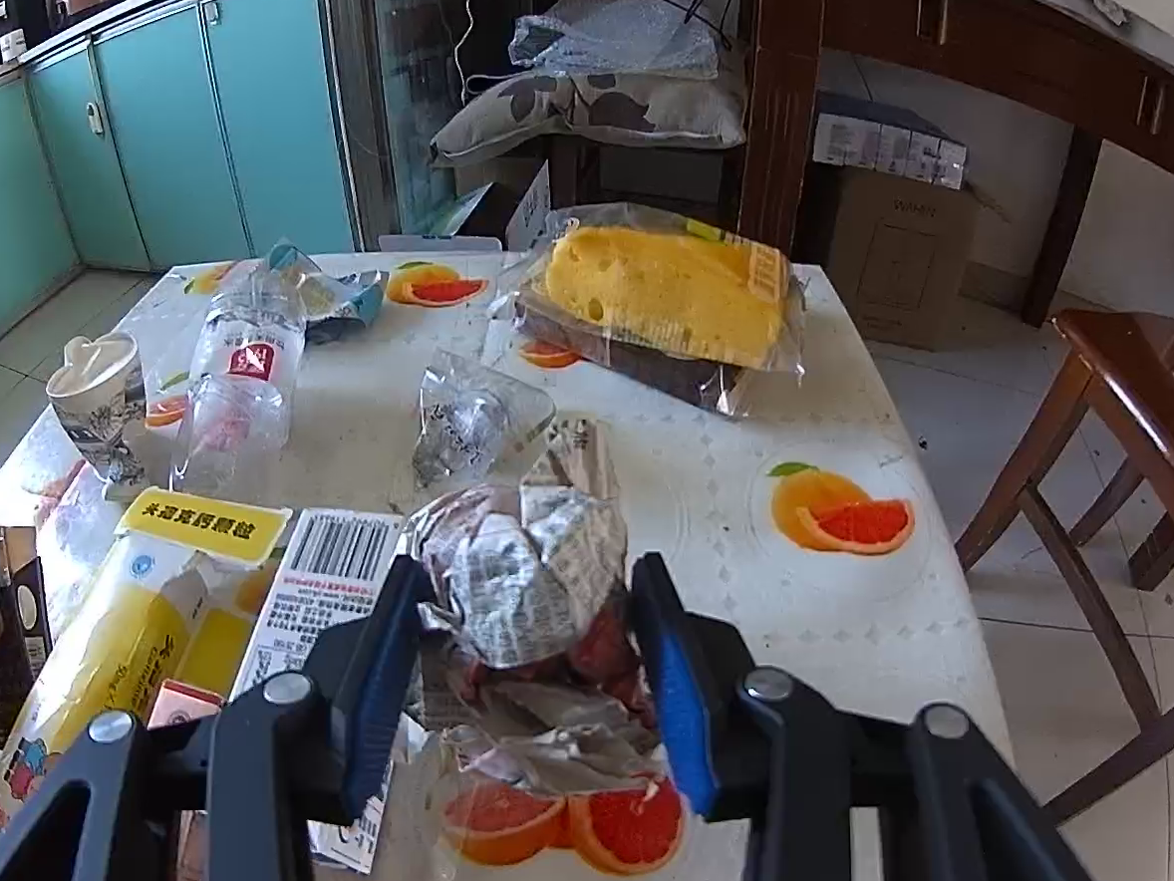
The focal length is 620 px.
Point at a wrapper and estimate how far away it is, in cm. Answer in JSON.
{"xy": [669, 300], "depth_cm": 27.7}
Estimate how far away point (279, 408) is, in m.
0.276
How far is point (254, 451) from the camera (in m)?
0.257
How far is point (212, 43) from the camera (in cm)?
94.2
